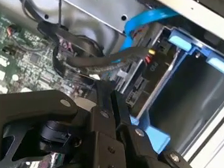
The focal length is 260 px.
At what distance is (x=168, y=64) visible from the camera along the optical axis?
0.201 m

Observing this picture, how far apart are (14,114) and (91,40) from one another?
253 mm

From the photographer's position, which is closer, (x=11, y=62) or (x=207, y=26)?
(x=207, y=26)

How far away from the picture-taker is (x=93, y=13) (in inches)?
9.59

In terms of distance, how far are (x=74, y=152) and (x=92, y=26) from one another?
249 mm

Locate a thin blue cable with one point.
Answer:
[151, 19]

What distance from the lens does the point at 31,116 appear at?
0.093 m

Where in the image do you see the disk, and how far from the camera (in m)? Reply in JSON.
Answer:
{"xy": [151, 80], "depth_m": 0.204}

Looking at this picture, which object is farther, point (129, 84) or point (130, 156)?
point (129, 84)

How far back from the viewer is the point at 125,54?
0.603 ft

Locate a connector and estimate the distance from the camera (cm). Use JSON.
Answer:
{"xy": [151, 62], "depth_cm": 19.5}

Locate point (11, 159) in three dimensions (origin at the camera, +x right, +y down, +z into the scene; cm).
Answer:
(-3.8, 2.8, 9.3)

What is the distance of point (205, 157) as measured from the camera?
1.270 feet

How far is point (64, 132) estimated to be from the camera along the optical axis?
0.110m

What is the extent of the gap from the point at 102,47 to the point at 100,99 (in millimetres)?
211

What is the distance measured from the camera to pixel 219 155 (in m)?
0.384

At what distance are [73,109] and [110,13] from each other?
14.9cm

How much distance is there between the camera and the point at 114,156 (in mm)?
90

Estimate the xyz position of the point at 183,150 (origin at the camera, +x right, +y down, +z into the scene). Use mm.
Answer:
(59, 55, 213)

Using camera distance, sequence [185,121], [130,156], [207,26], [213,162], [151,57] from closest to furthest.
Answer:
[130,156] < [207,26] < [151,57] < [185,121] < [213,162]
